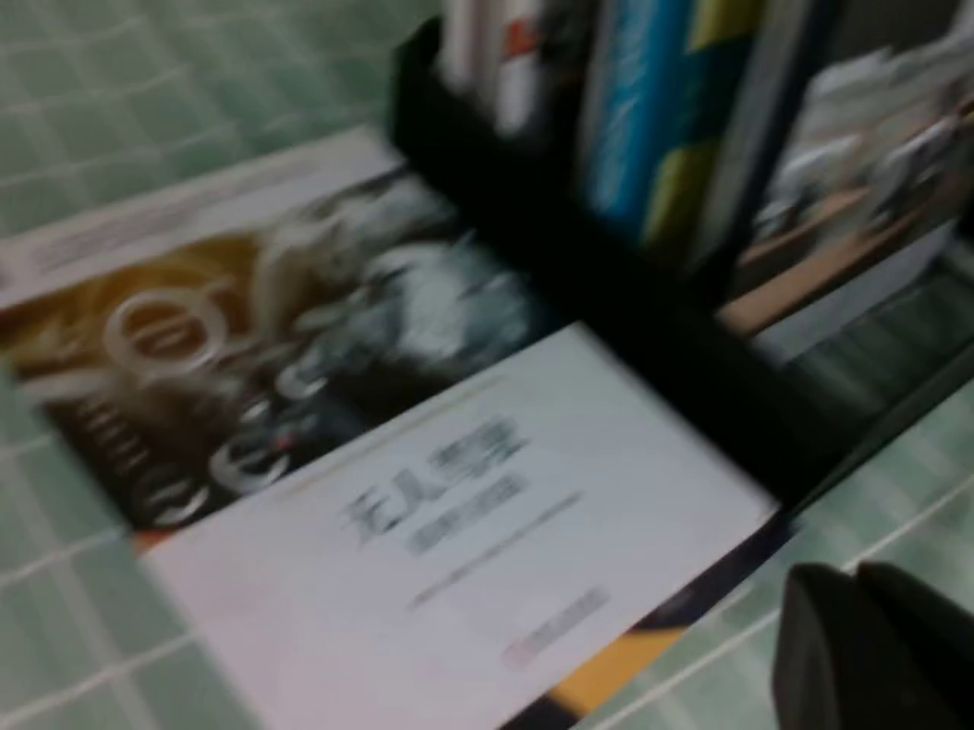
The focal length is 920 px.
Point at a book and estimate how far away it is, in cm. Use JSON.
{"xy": [393, 485], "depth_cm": 32.9}
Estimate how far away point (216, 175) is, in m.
0.421
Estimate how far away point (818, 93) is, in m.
0.315
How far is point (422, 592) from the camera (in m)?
0.308
